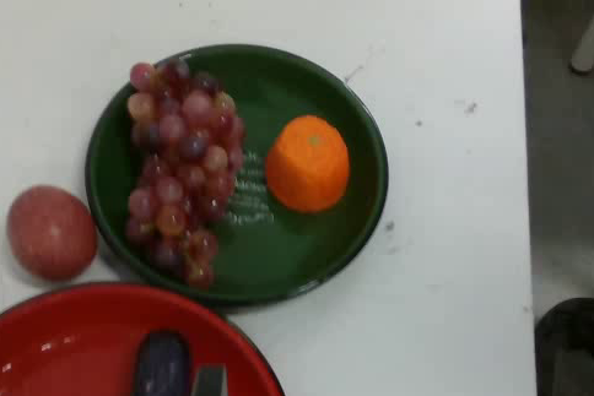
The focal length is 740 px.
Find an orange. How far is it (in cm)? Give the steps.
Position in the image: (307, 162)
Endpoints: (285, 203), (335, 129)
Span in the image = √((335 - 285)² + (203 - 129)²) = 89 px
Physical span ≈ 6.5 cm
Depth = focal length × physical span / span in the image = 740 × 6.5 / 89 = 54.0 cm
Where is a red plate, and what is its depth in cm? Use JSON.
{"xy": [55, 356], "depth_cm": 50.6}
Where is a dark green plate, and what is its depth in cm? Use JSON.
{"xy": [280, 251], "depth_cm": 55.0}
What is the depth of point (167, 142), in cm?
51.9
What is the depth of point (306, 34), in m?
0.633
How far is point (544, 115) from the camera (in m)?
1.341
